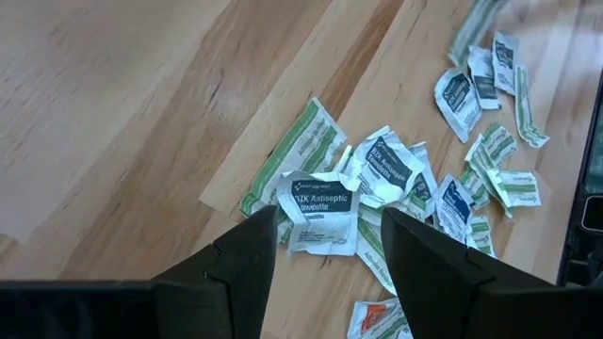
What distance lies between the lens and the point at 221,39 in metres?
0.155

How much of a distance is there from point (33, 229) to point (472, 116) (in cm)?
29.1

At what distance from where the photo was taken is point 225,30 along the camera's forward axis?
6.14 inches

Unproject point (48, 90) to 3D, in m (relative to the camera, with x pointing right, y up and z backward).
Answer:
(-0.100, 0.032, -0.119)

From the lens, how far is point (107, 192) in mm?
127

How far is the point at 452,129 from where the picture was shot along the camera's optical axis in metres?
0.244

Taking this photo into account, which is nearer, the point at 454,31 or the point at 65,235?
the point at 65,235

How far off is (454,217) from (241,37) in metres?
0.195

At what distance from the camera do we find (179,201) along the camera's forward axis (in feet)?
0.461

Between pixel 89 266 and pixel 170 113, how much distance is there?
0.237 ft

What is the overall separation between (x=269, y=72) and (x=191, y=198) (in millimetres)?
79

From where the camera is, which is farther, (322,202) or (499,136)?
(499,136)

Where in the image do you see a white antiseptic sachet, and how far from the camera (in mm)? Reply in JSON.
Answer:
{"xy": [320, 203], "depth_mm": 171}

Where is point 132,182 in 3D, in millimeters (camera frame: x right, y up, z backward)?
(-74, -4, -132)

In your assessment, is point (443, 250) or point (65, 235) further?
point (65, 235)

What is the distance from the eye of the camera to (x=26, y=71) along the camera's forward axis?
116 mm

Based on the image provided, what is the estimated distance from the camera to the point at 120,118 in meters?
0.131

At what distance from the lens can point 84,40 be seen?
126mm
